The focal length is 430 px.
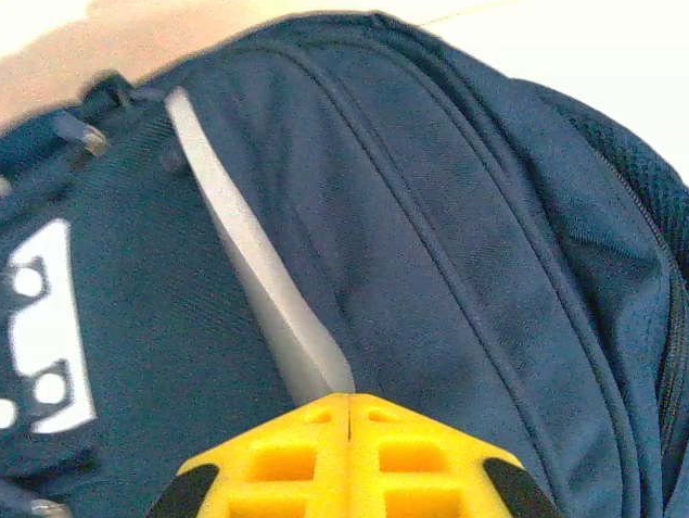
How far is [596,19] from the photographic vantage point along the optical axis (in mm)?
477

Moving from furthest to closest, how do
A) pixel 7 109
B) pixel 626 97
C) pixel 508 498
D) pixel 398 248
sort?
pixel 626 97 → pixel 7 109 → pixel 398 248 → pixel 508 498

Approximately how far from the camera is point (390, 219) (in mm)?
136

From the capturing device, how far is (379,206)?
0.450 ft

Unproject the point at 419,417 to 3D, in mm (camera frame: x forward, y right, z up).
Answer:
(79, 14, -29)

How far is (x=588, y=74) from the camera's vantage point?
453mm

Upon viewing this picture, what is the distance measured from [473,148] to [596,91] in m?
0.397

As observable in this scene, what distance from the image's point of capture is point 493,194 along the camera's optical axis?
0.142 meters

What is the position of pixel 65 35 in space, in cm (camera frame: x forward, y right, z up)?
(29.5, -19.5, 15.6)

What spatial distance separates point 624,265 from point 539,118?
0.060 m

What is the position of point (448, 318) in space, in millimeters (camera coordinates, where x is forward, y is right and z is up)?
(127, 31, -18)

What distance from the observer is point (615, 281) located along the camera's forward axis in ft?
0.469

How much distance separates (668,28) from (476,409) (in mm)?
583

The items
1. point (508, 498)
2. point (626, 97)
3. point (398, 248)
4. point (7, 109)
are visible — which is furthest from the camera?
point (626, 97)

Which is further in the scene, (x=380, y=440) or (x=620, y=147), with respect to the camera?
(x=620, y=147)

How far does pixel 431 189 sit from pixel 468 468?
0.327 ft

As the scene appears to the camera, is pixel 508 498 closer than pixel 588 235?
Yes

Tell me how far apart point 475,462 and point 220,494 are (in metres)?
0.037

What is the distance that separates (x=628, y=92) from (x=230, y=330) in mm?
498

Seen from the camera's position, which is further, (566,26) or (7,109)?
(566,26)

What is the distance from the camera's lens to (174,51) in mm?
345

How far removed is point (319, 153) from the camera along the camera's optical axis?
14.5 cm

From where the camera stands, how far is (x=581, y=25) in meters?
0.472
